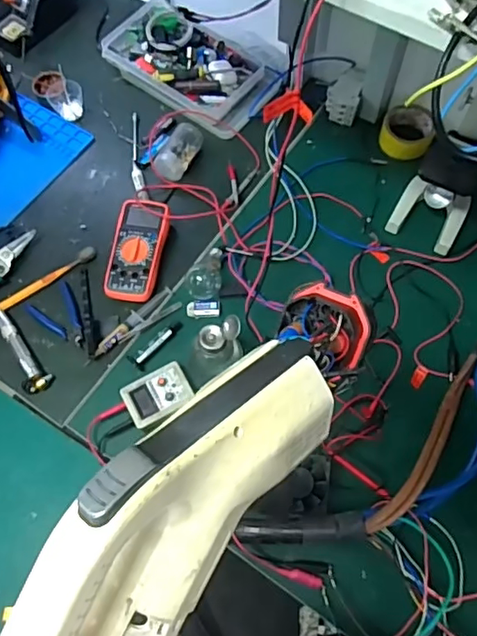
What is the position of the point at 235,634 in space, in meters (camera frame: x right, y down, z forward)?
(-0.007, 0.797, 1.338)

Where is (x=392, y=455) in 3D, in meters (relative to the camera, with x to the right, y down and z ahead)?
(0.218, 0.195, 0.762)

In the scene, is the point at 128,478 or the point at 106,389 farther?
the point at 106,389

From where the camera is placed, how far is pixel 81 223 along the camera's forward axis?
0.965 meters

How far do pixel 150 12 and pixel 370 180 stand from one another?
0.579 metres

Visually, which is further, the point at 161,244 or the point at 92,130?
the point at 92,130

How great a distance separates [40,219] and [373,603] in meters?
0.805

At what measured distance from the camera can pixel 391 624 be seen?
688mm

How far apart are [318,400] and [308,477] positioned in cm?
41.6

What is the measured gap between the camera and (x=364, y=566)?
2.348ft

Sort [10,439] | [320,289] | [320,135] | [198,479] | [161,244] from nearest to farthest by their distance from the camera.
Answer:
[198,479] → [320,289] → [10,439] → [161,244] → [320,135]

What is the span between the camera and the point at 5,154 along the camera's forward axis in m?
1.038

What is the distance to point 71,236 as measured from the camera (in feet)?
3.107

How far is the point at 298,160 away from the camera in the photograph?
0.977 metres

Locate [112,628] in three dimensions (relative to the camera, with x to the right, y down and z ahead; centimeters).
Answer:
(-7.1, 17.5, 29.8)

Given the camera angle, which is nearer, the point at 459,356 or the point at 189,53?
the point at 459,356

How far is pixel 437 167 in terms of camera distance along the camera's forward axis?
83.6 centimetres

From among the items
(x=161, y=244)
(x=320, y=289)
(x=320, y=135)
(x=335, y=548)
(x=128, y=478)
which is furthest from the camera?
(x=320, y=135)

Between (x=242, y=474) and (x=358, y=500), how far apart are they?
0.502 meters

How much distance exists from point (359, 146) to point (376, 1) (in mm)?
575

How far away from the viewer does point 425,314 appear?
865mm

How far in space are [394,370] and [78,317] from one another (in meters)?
0.500

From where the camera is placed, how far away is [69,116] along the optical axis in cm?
106.2
